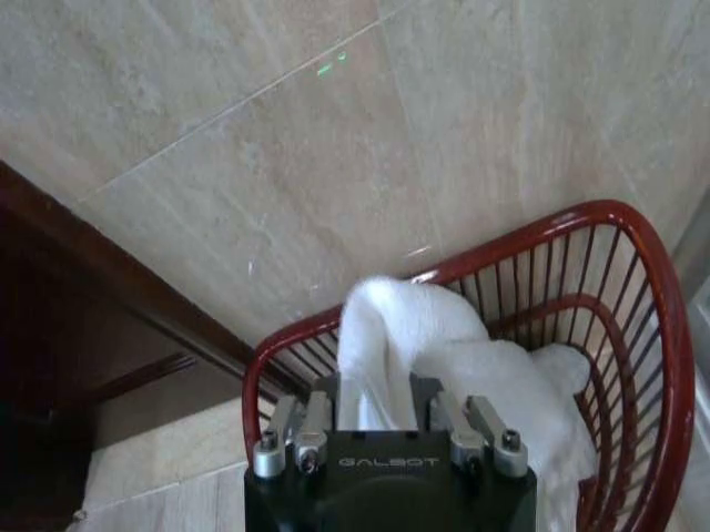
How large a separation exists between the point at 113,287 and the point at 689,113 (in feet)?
1.51

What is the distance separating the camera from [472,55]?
0.22 m

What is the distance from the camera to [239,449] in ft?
2.67

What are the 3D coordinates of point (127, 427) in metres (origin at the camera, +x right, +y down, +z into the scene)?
(-0.561, 0.284, 0.867)

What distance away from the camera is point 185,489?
0.84 meters

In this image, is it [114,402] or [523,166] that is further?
[114,402]

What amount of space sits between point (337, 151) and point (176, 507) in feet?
2.82

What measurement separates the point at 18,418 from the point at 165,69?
887mm

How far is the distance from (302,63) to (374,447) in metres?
0.16

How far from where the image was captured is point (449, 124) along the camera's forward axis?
0.822 ft

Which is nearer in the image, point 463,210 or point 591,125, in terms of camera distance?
point 591,125

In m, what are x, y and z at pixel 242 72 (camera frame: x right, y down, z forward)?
(-0.067, -0.086, 0.207)

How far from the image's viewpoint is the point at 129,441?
36.67 inches

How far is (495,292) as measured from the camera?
398 mm

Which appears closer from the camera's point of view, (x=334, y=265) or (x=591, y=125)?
(x=591, y=125)

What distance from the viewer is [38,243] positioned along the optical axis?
0.25 meters

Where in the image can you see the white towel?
[444, 355]

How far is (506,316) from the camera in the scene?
0.44 metres
